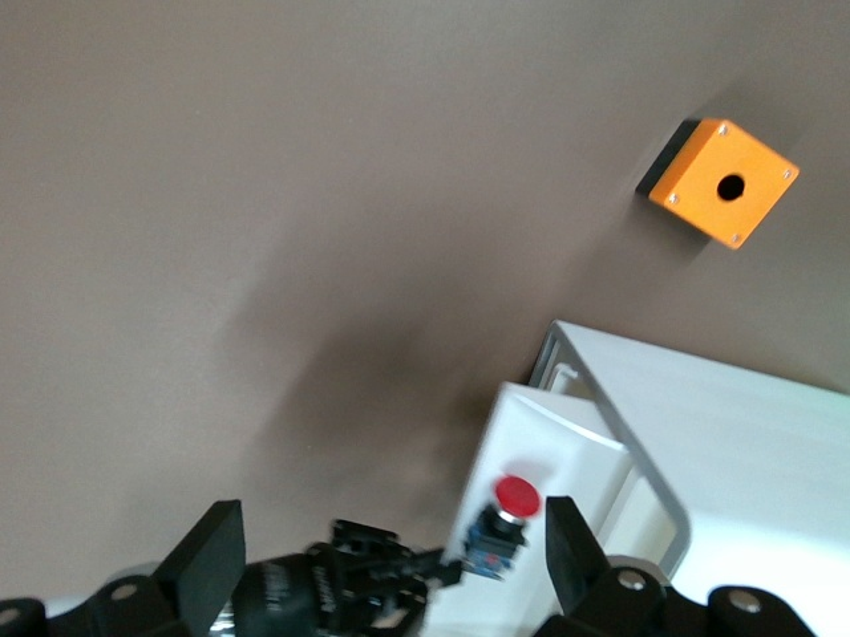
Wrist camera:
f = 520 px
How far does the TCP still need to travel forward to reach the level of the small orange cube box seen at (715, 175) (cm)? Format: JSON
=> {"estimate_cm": 24.3}
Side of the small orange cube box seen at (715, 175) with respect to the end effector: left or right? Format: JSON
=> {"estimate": "right"}
